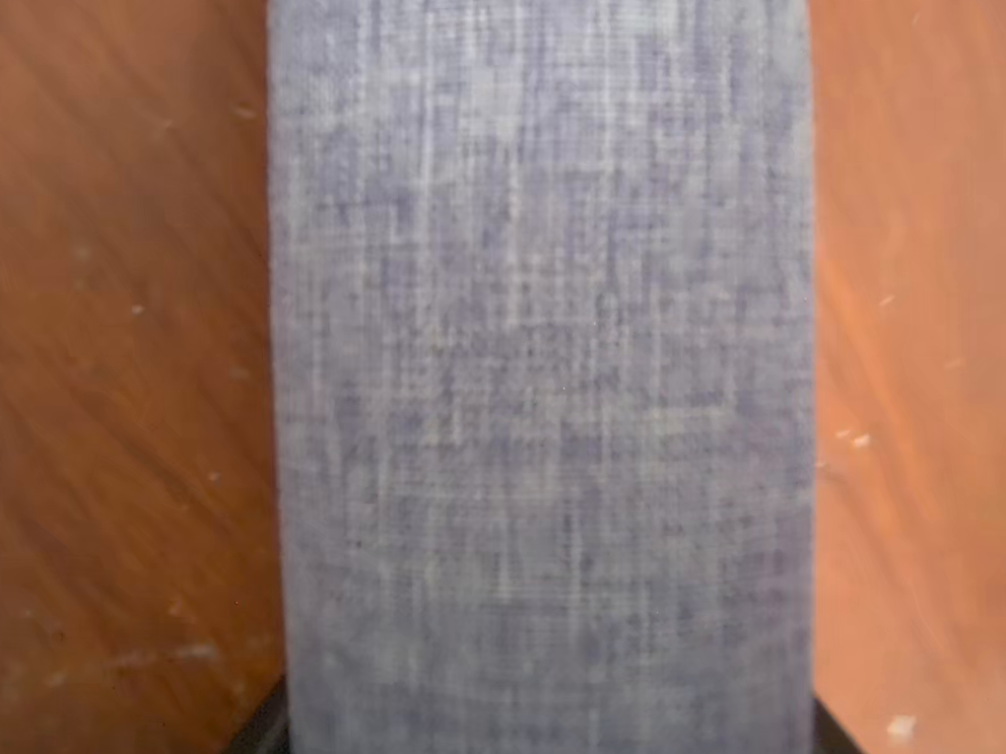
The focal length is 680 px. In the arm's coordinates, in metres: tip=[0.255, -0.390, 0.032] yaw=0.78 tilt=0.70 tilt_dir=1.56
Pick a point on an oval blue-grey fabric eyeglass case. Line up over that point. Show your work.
Oval blue-grey fabric eyeglass case: at (539, 305)
Spot straight below the gripper: (542, 682)
Error right in the image ≈ -0.014 m
Error up in the image ≈ 0.050 m
Image right, in the arm's axes = (cos(yaw), sin(yaw)) = (cos(0.78), sin(0.78)) = (0.711, 0.703)
Image up, in the arm's axes = (-sin(yaw), cos(yaw)) = (-0.703, 0.711)
Move = error right × image right + error up × image up = -0.014 × (0.711, 0.703) + 0.050 × (-0.703, 0.711) = (-0.045, 0.026) m
New position = tip + move = (0.255, -0.390) + (-0.045, 0.026) = (0.210, -0.364) m
Length of the move = √((-0.045)² + 0.026²) = 0.052 m
Lined up before moving (within 0.02 m)? 0.052 ≥ 0.02, so no
